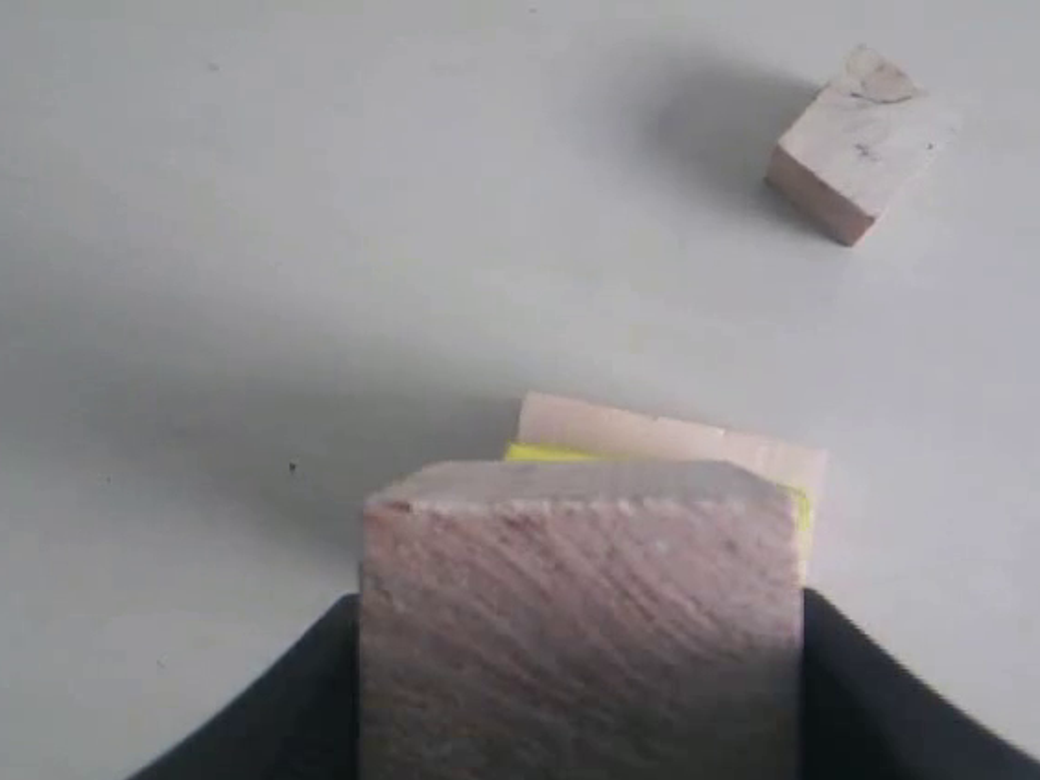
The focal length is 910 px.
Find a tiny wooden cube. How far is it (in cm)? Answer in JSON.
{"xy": [871, 130], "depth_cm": 27.6}
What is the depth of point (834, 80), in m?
0.279
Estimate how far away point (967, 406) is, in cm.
30.5
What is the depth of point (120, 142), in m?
0.348
